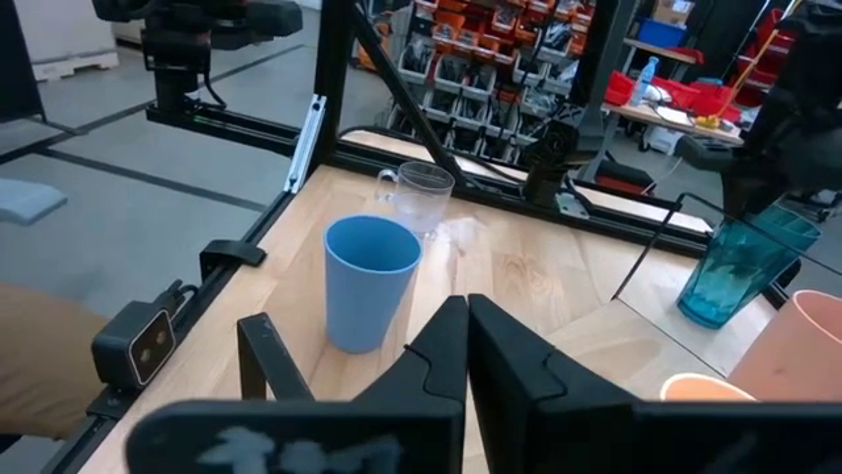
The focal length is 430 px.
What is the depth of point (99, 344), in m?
0.278
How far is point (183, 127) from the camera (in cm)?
66.8
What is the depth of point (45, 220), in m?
1.614
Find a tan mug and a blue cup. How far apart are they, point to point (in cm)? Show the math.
Tan mug: pixel (787, 369), depth ≈ 28.2 cm
Blue cup: pixel (372, 248), depth ≈ 39.2 cm
Gap in the image plane ≈ 29.9 cm
Depth gap = 39.2 − 28.2 = 11.0 cm
Distance = √(gap in the image plane² + depth gap²) = √(29.9² + 11.0²) = 31.9 cm
